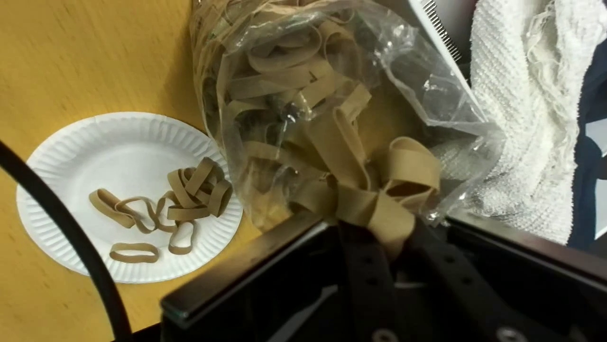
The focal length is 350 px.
What's the depth of the spot at (168, 30) in this frame in cm?
31.9 centimetres
Hey, which is nearer the camera, the spot at (495, 212) or the spot at (176, 309)?
The spot at (176, 309)
Distance between the spot at (61, 179) and the spot at (176, 309) please
I need it in cm.
34.7 centimetres
Say how far the spot at (168, 30) is from the spot at (495, 212). I need it in cm.
33.2 centimetres
How far away from the viewer does the spot at (133, 46) sit in cm?
31.9 centimetres
From where this photo was taken, how far away is the spot at (184, 142) in cm?
37.1 centimetres
checking depth order, the spot at (372, 295) or the spot at (61, 179) nearer the camera?
The spot at (372, 295)
